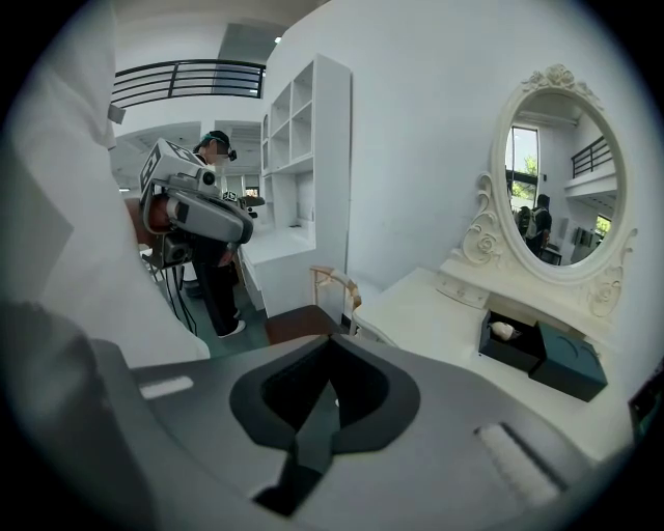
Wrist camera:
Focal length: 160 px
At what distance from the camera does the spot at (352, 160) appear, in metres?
I'd say 0.867 metres.
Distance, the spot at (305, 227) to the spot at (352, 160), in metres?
Around 0.752 metres.
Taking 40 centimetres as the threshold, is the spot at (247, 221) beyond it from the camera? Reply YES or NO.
NO.
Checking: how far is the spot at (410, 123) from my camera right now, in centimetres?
Somewhere near 54.0 centimetres.
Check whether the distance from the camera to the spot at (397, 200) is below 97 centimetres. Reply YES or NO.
YES.
